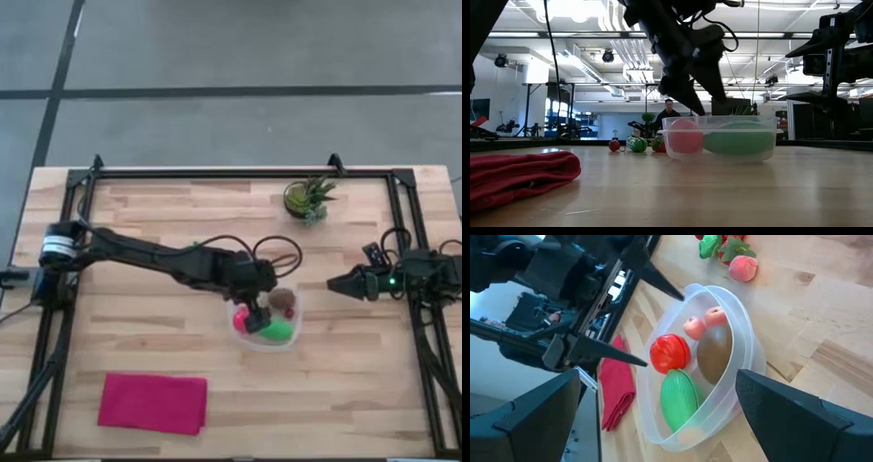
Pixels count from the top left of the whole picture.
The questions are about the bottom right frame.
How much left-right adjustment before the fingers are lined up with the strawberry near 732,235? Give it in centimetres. 10.7 cm to the right.
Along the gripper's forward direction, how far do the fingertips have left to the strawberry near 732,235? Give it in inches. 9.8 in.
